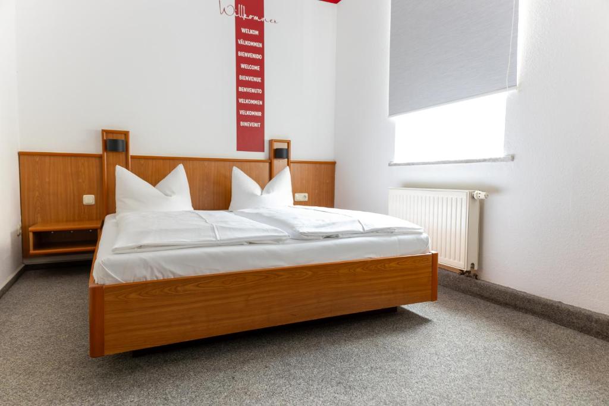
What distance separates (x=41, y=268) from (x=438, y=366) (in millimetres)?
3281

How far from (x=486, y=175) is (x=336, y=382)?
5.91ft

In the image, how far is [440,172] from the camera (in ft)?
9.52

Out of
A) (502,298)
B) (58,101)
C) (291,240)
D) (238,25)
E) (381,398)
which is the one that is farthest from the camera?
(238,25)

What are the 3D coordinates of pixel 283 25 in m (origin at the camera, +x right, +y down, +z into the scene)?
(-0.23, -1.97, 4.04)

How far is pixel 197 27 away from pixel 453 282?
3.33 metres

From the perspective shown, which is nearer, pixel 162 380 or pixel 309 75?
pixel 162 380

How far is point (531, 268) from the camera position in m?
2.27

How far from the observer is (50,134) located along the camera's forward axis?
3.17 metres

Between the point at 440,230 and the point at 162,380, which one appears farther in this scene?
the point at 440,230

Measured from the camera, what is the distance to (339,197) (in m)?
4.38

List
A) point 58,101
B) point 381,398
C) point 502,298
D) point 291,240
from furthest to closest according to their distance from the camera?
1. point 58,101
2. point 502,298
3. point 291,240
4. point 381,398

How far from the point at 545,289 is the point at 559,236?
0.34 metres

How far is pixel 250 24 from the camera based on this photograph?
3.86 m

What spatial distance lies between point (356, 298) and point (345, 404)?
2.34 feet

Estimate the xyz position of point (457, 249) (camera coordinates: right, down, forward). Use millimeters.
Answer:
(1092, 331, 2602)

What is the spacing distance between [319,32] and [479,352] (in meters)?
3.76

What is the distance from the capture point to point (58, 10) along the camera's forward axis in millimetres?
3154

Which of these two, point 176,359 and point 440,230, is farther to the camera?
point 440,230

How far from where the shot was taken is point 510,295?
233 centimetres

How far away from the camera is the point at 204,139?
3744mm

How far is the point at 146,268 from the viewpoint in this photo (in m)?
1.55

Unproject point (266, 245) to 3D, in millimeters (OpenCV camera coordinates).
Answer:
(-190, 215, 1832)
